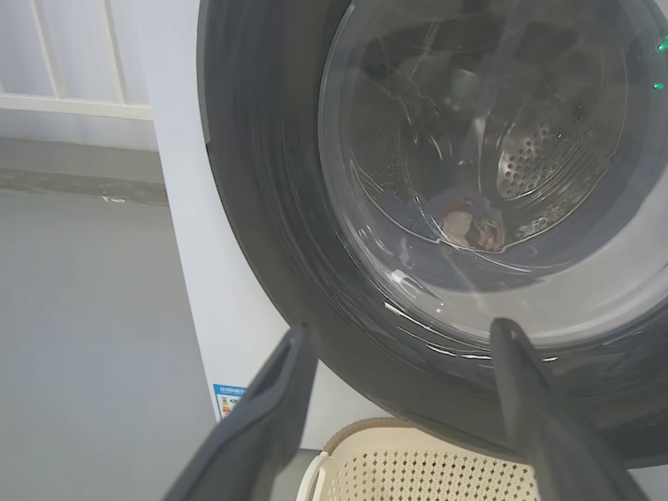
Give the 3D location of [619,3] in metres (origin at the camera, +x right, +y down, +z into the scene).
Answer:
(0.222, -0.196, 0.299)

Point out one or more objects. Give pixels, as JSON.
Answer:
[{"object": "door glass", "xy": [469, 225]}]

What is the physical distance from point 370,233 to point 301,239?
66 mm

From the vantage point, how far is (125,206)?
3.766ft

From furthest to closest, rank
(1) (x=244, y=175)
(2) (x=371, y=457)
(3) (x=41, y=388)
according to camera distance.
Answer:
(3) (x=41, y=388), (2) (x=371, y=457), (1) (x=244, y=175)

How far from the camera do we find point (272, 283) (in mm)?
419

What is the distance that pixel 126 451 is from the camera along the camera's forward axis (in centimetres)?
63.3

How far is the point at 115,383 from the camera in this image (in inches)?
29.02

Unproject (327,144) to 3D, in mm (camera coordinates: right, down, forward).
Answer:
(-5, -89, 370)

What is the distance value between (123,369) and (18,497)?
0.703ft

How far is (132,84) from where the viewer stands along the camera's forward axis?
1069 millimetres

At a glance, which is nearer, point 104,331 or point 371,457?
point 371,457

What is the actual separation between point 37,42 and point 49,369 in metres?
0.750

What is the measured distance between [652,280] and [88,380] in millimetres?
807

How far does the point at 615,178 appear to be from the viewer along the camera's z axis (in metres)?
0.374

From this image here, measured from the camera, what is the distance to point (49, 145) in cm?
124.8

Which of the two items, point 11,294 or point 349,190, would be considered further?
point 11,294

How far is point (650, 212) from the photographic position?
0.369m
